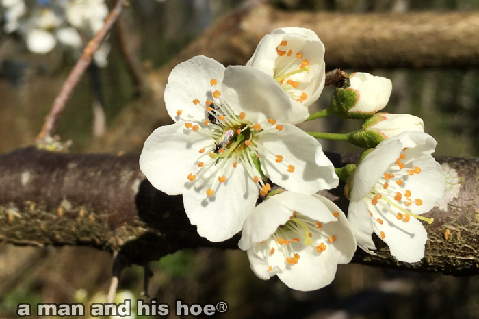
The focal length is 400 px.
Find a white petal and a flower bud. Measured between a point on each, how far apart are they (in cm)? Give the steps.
White petal: at (280, 215), depth ≈ 4.6 cm
Flower bud: at (384, 129), depth ≈ 5.3 cm
Difference in the image plane ≈ 1.8 cm
Depth difference = 5.3 - 4.6 = 0.7 cm
Distance = sqrt(difference in the image plane^2 + depth difference^2) = sqrt(1.8^2 + 0.7^2) = 1.9 cm
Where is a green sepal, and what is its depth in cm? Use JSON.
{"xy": [365, 138], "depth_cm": 5.4}
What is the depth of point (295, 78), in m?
0.053
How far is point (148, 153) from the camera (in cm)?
5.0
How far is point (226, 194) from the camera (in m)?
0.051
